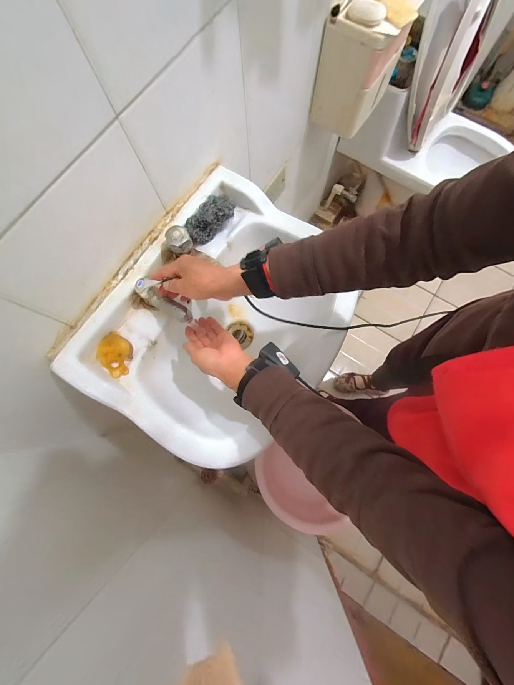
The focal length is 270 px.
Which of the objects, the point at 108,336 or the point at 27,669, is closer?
the point at 27,669

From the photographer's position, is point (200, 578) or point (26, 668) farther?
point (200, 578)

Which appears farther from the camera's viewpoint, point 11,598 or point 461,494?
point 11,598

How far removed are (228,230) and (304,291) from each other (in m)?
0.264

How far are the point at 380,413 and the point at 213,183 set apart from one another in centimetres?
65.5

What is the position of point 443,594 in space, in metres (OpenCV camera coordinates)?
(0.118, 0.160, 0.169)

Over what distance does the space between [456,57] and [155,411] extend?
1.208 meters

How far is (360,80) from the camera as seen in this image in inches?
24.82

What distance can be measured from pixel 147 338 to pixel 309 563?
818 millimetres

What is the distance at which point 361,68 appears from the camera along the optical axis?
1.980ft

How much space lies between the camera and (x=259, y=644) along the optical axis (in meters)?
0.425

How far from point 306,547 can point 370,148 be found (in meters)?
1.451

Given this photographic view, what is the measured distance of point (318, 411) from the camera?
30.7 cm

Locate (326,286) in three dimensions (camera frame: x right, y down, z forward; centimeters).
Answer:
(8.5, -6.9, 32.8)

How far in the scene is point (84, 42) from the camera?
0.856 ft

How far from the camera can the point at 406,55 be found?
884 millimetres

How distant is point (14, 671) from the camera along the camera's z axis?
24.4cm

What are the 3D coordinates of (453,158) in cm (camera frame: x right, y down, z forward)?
(85.1, -79.9, 115.7)

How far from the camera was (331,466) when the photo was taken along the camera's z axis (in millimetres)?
263

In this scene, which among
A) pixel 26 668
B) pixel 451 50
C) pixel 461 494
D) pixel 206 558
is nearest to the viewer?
pixel 461 494

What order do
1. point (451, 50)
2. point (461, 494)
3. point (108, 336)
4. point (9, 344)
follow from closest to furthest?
point (461, 494) → point (108, 336) → point (9, 344) → point (451, 50)

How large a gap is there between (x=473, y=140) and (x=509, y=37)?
3.170 ft

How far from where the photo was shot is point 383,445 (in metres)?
0.271
